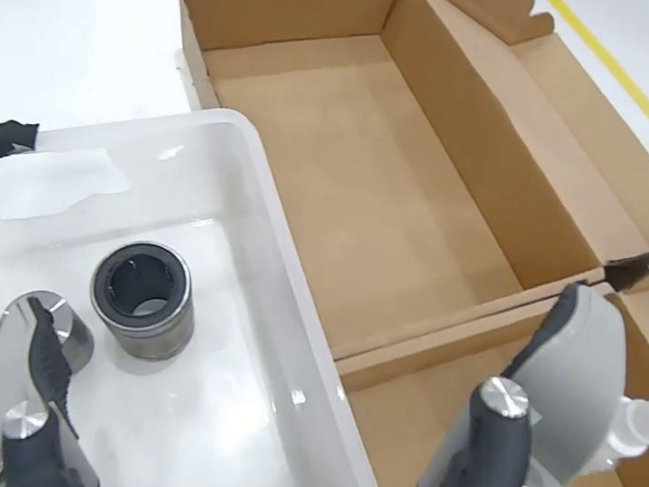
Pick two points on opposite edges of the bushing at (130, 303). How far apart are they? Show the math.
True span ~ 4.9 cm
Opposite edges: (94, 306), (192, 298)
Apparent span = sqrt((192 - 94)**2 + (306 - 298)**2) = 98 px
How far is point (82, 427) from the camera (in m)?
0.259
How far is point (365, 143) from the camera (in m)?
0.376
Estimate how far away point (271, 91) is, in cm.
38.7
